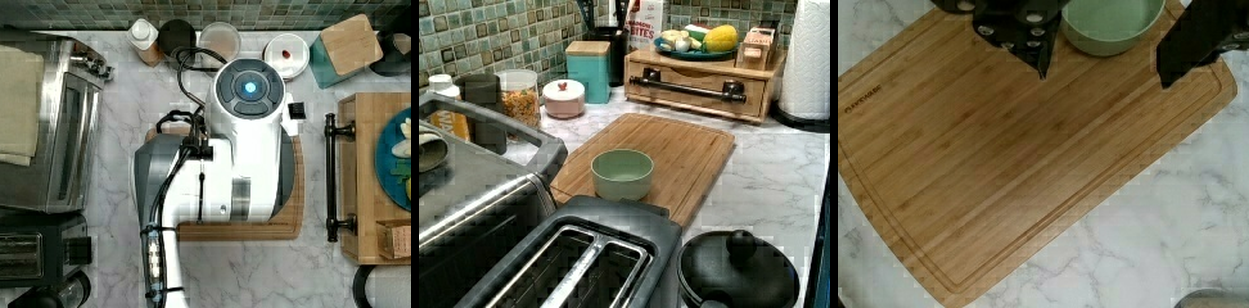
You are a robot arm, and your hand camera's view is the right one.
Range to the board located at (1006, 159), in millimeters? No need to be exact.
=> About 437 mm from the camera.
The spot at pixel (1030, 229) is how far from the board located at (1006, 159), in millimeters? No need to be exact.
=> Straight line: 80 mm.
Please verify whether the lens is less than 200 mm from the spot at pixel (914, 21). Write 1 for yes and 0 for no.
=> 0
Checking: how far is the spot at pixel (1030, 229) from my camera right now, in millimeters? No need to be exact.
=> Roughly 427 mm from the viewpoint.
